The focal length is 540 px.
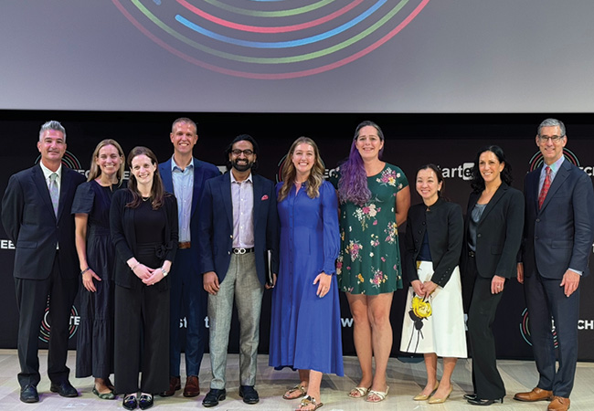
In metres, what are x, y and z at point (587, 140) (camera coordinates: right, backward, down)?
(2.36, -4.38, -0.53)

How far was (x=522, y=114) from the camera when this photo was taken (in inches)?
161

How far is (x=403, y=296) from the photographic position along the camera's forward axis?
180 inches

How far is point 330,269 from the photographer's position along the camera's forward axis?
324cm

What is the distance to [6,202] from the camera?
350cm

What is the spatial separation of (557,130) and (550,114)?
2.66 feet

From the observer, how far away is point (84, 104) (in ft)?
13.6

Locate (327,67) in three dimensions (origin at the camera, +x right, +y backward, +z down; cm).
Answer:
(23, -409, -105)

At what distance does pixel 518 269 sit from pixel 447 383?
0.88 m

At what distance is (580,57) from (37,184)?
12.8 ft

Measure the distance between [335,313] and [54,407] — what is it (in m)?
1.82

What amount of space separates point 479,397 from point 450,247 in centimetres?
96

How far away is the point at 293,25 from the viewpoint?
160 inches

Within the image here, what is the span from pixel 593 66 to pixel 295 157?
94.5 inches

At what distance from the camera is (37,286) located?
11.3 feet

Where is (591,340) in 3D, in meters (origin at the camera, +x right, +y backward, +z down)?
(2.43, -4.43, 1.11)

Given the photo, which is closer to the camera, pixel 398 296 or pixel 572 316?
pixel 572 316

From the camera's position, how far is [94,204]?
3.39 meters

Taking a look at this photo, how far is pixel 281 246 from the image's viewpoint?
3.39m

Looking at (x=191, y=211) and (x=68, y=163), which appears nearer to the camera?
(x=191, y=211)

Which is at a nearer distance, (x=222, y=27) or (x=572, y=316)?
(x=572, y=316)
